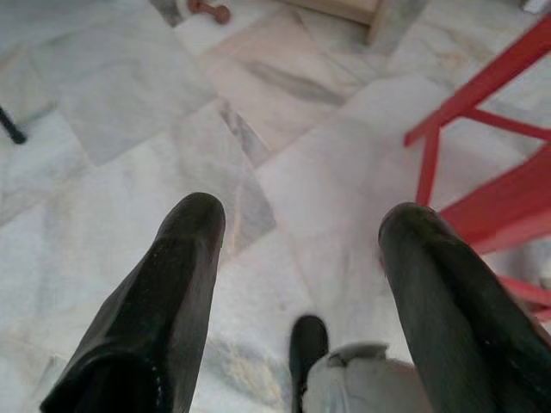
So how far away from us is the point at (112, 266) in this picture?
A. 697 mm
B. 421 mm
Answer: A
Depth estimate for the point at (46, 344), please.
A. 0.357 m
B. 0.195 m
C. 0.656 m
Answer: C
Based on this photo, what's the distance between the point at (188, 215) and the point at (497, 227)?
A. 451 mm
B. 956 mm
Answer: A
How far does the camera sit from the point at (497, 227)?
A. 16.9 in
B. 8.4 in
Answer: A
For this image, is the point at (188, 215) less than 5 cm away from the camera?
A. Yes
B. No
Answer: B
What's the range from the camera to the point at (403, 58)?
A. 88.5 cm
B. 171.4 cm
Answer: A
